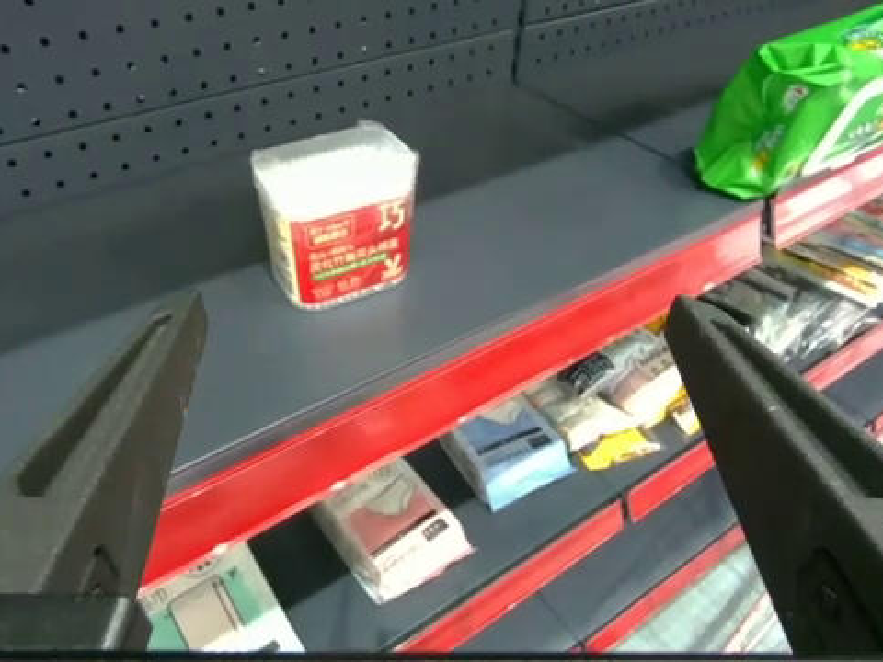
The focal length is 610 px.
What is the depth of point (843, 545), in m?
0.081
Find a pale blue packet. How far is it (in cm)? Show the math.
Position in the image: (508, 451)
Edge pixels: (463, 474), (552, 429)
Apparent size = √((552 − 463)² + (474 − 429)²) = 100 px
Real size ≈ 12.7 cm
Distance from the camera = focal length × real size / apparent size = 610 × 12.7 / 100 = 77.5 cm
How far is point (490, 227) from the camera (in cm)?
45.4
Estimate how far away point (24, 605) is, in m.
0.066
